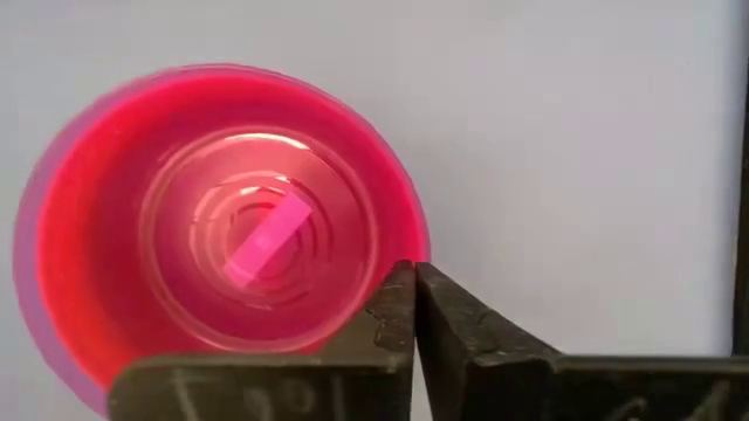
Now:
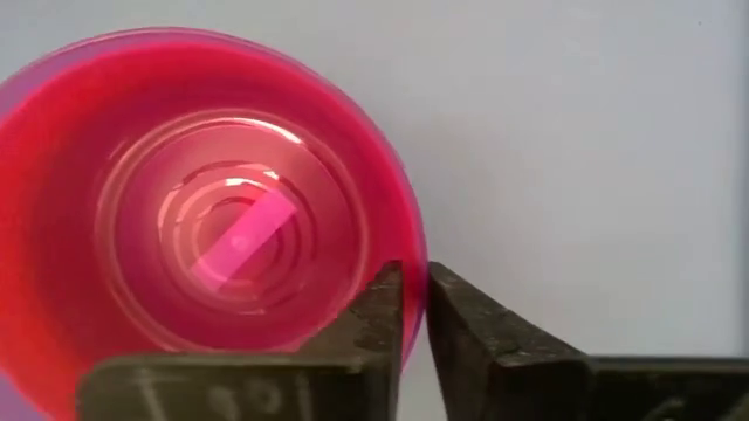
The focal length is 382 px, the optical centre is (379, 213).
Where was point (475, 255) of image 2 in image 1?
[471, 262]
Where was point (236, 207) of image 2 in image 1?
[260, 212]
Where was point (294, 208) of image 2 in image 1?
[311, 212]
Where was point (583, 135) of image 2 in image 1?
[573, 159]
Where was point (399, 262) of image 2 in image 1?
[408, 262]
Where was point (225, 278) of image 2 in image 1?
[252, 276]
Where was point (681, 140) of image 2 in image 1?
[661, 168]
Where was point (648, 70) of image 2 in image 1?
[634, 104]
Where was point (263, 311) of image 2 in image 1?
[282, 303]
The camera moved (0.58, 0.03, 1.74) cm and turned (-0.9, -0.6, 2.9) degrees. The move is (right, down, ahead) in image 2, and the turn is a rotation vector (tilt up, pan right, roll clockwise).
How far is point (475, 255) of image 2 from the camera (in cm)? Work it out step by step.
In image 1: (471, 262)
Lens distortion: small
Without the rotation = (471, 262) rotated by (0.9, 0.6, -2.9) degrees = (477, 251)
Disparity in y = 251 - 255 = -4 px, too small to triangulate
Estimated depth ≈ 17.2 cm
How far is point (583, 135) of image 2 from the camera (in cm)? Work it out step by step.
In image 1: (573, 159)
Lens distortion: small
Without the rotation = (573, 159) rotated by (0.9, 0.6, -2.9) degrees = (575, 143)
Disparity in x = 575 - 583 = -8 px, too small to triangulate
Estimated depth ≈ 17.0 cm
